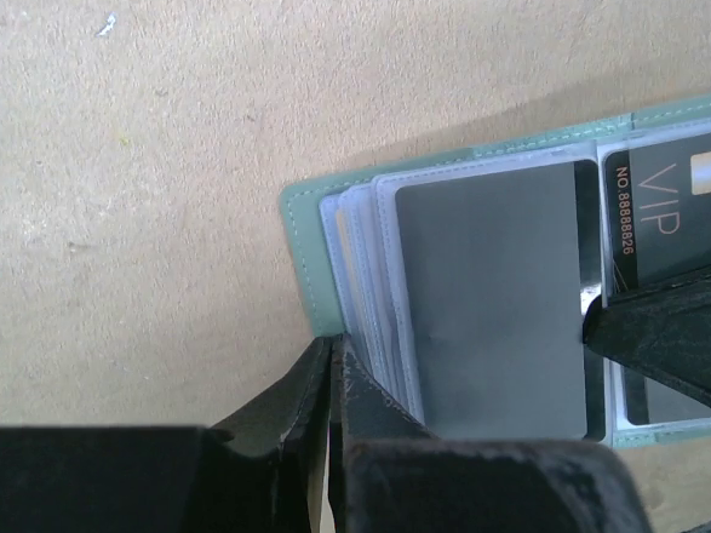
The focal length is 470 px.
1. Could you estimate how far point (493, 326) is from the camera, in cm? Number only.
13.6
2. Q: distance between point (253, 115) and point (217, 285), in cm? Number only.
5.1
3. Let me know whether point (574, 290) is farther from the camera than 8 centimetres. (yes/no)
Yes
